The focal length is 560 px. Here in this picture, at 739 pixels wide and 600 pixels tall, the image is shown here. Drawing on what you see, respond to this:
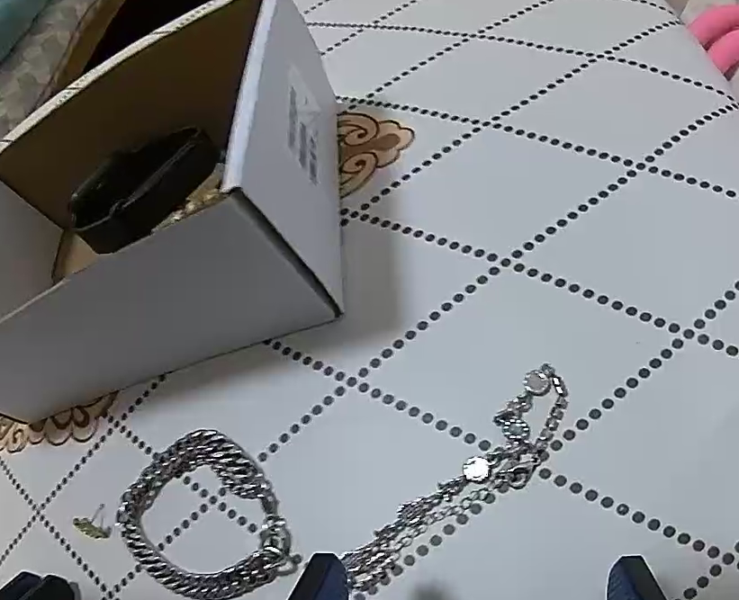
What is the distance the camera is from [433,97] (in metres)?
0.234

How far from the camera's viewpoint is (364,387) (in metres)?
0.178

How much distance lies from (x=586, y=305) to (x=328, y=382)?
8.8cm

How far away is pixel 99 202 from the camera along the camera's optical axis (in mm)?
248

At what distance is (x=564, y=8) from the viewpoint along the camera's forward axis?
0.797 ft

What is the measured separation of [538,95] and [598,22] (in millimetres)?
64

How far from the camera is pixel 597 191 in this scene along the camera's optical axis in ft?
0.602

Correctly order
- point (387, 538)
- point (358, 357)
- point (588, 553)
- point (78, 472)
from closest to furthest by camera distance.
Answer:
point (588, 553) < point (387, 538) < point (358, 357) < point (78, 472)

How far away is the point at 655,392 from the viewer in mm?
144

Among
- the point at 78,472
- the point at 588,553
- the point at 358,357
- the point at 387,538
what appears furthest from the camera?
the point at 78,472

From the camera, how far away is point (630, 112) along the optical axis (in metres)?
0.196

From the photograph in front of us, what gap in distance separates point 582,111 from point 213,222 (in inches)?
5.83

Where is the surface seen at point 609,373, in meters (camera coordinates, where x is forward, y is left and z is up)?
(0.152, -0.070, -0.020)

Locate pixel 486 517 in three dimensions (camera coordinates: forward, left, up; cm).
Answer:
(14.5, -3.2, -6.1)

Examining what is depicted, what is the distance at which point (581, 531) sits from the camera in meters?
0.134

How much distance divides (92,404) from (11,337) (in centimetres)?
6.4

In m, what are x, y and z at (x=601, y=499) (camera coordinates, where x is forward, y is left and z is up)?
(0.136, -0.063, -0.054)

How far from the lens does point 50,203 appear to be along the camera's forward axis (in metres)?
0.275

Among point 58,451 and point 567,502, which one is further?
point 58,451

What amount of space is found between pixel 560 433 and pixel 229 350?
122mm

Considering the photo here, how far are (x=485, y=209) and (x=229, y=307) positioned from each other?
0.308 feet

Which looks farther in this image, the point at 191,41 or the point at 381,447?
the point at 191,41

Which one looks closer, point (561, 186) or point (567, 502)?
point (567, 502)
